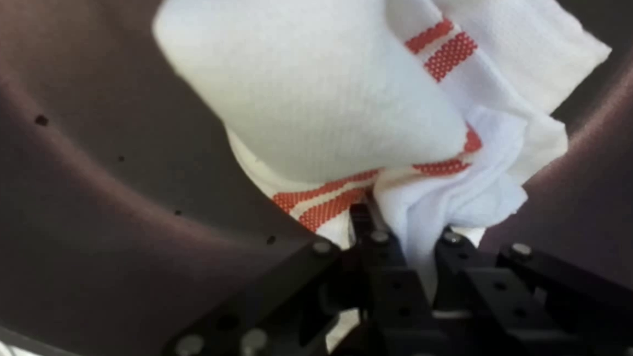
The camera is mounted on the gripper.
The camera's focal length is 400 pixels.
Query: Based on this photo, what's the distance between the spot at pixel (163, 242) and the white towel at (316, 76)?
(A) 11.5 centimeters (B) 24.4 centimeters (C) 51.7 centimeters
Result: (A) 11.5 centimeters
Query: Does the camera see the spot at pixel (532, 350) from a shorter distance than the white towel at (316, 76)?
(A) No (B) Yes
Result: (B) Yes
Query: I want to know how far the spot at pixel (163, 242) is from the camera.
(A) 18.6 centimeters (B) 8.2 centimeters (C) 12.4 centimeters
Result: (A) 18.6 centimeters
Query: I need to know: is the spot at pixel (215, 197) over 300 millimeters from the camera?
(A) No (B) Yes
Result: (A) No
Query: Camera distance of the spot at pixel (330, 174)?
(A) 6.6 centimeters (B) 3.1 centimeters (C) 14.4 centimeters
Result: (C) 14.4 centimeters
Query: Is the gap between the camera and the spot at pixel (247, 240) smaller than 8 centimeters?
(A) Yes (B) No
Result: (B) No
